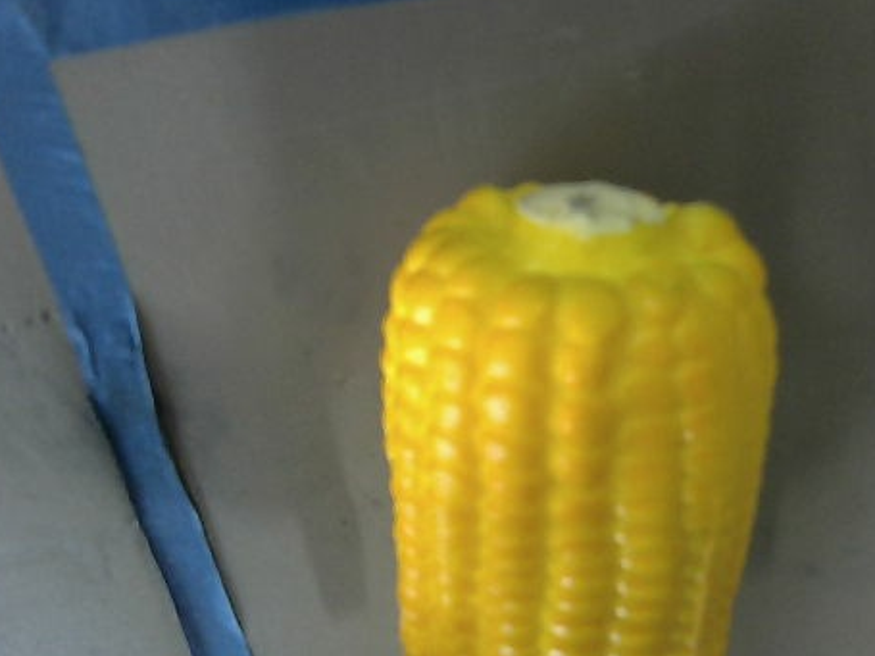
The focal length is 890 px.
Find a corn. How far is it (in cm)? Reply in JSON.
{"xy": [581, 329], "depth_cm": 9.6}
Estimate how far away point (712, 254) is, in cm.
10.4
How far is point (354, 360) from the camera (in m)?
0.138
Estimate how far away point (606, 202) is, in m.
0.107
